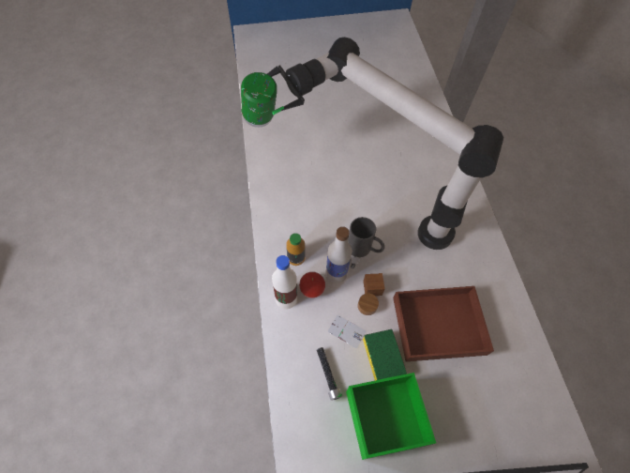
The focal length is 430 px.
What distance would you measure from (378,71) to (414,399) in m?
0.79

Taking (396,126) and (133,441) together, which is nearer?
(396,126)

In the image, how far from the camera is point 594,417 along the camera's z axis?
75.13 inches

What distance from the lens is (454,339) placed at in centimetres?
112.7

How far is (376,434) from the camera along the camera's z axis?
3.321ft

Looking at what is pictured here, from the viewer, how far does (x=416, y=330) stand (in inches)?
44.69

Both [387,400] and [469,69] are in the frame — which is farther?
[469,69]

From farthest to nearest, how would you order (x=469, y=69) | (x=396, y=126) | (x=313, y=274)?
(x=469, y=69)
(x=396, y=126)
(x=313, y=274)

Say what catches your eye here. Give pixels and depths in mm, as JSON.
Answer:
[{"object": "bolt", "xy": [329, 376], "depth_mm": 1052}, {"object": "bottle", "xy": [338, 256], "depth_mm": 1068}, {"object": "cylinder", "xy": [367, 304], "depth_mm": 1142}, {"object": "mug", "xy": [363, 231], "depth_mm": 1240}]

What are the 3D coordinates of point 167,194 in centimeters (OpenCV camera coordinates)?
(-83.9, -23.7, 242.3)

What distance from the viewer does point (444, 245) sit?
1.23 meters

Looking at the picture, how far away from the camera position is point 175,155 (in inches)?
100.91

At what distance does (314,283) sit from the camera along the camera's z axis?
1.13 metres

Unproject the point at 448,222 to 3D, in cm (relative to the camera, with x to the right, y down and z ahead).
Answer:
(34.4, -3.5, 113.7)

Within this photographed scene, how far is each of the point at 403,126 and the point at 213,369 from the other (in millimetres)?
1330

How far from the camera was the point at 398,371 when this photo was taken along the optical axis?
3.448 feet

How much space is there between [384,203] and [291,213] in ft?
0.94

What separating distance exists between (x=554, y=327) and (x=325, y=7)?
1765 mm
